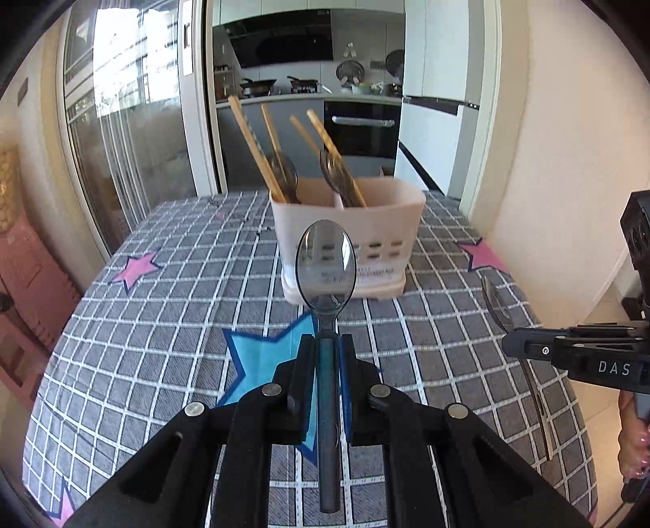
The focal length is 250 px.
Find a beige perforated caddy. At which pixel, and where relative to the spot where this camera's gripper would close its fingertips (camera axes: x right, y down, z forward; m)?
[378,228], offset (0.049, -0.083, 0.106)

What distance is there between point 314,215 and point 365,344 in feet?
0.470

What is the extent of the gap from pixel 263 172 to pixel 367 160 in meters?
1.836

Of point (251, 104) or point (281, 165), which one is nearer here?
point (281, 165)

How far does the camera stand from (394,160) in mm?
1804

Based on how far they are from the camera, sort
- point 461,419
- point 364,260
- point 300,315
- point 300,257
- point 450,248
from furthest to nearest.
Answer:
point 450,248
point 300,315
point 364,260
point 300,257
point 461,419

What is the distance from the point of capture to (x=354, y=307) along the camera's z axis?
297mm

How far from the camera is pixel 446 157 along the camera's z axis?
60.2 cm

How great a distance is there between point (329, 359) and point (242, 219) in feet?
1.389

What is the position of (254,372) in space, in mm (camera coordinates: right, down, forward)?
(-73, 95, 232)

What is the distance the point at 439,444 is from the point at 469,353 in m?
0.224

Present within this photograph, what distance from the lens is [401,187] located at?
0.895ft

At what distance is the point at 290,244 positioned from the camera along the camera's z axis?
247 millimetres

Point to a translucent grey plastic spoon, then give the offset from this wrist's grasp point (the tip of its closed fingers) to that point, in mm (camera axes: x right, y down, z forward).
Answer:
(326, 264), offset (-1, -42, 5)

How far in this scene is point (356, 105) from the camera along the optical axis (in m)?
1.527

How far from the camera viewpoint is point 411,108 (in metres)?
0.941

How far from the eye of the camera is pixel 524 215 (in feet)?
1.313

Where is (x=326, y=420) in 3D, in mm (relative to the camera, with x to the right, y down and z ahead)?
(-1, 55, 86)

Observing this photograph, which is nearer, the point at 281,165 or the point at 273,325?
the point at 281,165
